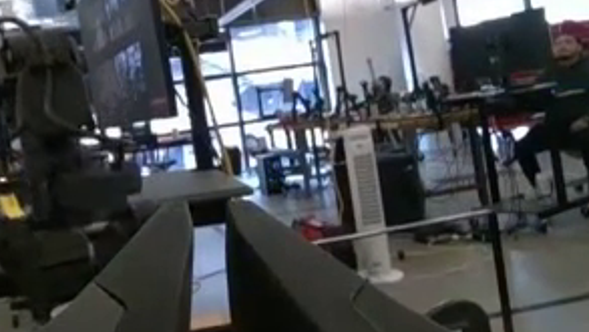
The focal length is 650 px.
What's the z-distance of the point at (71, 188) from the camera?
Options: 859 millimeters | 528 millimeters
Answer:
528 millimeters
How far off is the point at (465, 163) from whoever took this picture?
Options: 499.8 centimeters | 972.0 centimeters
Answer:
499.8 centimeters
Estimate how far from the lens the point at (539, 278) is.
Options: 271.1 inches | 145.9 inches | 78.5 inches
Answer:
145.9 inches
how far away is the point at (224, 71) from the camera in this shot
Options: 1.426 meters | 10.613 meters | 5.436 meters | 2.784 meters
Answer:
5.436 meters
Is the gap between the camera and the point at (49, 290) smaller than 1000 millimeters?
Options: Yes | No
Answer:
Yes
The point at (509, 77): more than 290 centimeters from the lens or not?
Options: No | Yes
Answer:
Yes
